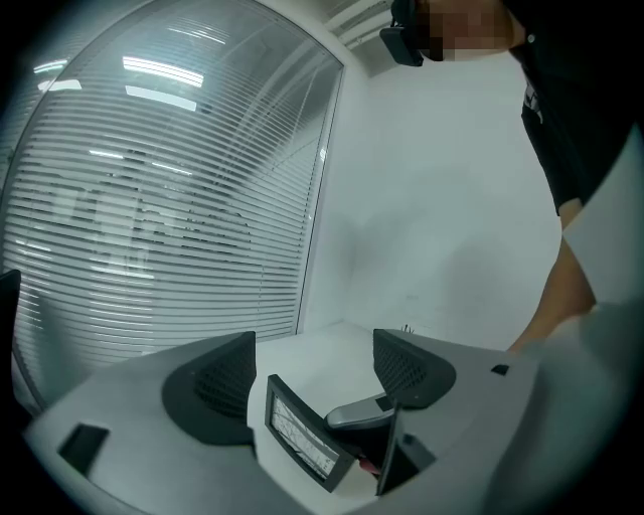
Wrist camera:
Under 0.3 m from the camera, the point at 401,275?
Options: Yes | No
No
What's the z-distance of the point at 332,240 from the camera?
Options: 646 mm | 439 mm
646 mm
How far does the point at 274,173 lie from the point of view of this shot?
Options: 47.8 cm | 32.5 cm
47.8 cm
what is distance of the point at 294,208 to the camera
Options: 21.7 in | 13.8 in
21.7 in
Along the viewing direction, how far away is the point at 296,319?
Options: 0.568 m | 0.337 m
0.568 m
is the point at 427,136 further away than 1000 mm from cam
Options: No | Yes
No
